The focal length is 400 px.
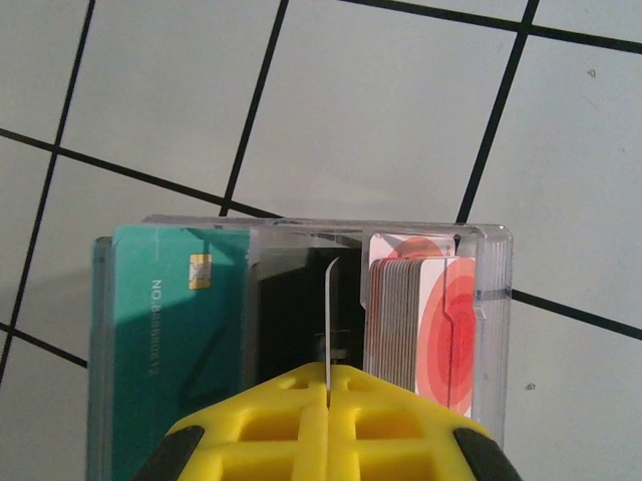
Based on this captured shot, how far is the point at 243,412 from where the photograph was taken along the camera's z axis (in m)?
0.070

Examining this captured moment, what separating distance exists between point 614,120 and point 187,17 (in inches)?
7.34

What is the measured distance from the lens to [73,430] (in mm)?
202

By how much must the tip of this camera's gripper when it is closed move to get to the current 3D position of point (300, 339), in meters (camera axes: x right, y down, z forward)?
(-0.007, -0.007, 0.020)

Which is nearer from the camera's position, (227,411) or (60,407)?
(227,411)

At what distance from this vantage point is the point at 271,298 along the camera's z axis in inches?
4.53

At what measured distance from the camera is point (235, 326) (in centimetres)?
13.2

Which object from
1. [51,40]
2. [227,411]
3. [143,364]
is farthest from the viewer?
[51,40]

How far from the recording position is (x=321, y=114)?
171 mm

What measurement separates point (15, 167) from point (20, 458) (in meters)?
0.155

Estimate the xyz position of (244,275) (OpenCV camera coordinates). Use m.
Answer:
(-0.025, 0.011, 0.135)

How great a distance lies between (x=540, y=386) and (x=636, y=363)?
0.112 ft

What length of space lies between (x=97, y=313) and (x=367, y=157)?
114 mm

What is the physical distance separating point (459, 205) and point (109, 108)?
17.2cm

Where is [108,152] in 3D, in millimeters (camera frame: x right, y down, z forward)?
(-104, -45, 196)

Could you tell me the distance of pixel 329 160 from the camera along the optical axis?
170mm

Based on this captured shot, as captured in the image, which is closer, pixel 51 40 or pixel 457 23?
pixel 457 23

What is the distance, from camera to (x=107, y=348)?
0.103 m

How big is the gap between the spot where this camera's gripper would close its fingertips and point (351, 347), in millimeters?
26

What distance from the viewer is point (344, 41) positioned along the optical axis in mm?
168

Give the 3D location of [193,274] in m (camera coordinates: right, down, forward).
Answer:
(-0.038, 0.009, 0.120)

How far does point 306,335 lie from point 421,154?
3.58 inches

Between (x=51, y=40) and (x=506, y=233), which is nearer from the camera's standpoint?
(x=506, y=233)

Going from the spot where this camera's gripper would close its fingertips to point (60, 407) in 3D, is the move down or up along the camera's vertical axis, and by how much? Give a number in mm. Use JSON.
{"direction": "down", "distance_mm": 51}

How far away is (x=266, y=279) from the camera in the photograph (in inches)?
4.53

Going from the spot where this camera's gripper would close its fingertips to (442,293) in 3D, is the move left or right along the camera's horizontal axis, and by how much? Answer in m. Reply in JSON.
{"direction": "right", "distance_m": 0.035}

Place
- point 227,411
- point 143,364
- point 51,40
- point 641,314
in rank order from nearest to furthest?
point 227,411
point 143,364
point 641,314
point 51,40
